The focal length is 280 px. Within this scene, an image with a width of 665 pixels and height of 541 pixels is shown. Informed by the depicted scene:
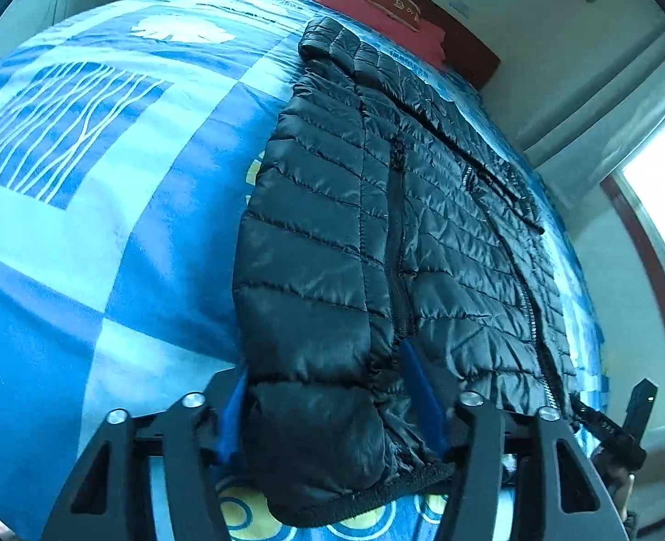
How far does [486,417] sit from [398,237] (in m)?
0.144

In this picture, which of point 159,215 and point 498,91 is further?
point 498,91

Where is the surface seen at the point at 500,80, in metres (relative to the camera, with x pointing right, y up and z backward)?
(1.143, 1.306, -1.340)

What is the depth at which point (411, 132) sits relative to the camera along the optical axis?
28.8 centimetres

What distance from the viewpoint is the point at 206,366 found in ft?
0.360

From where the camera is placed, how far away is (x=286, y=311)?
12.2 cm

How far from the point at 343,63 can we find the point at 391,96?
74mm

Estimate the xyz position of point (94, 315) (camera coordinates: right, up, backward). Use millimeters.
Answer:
(-104, -19, -89)

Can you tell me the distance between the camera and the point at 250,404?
0.096 metres

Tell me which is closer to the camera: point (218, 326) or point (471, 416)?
point (471, 416)

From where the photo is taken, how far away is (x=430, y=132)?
32.8cm

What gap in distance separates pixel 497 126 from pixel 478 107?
0.178 meters

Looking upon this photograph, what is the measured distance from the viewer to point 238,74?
0.233 meters

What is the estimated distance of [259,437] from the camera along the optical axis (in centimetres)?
9.1

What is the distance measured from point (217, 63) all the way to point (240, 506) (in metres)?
0.369

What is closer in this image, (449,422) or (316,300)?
(449,422)

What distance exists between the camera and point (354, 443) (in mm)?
99

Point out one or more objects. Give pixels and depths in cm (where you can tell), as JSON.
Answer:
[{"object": "blue patterned bedspread", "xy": [101, 196], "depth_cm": 10.9}, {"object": "black quilted puffer jacket", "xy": [376, 224], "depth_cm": 18.4}, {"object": "red pillow", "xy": [373, 12]}]
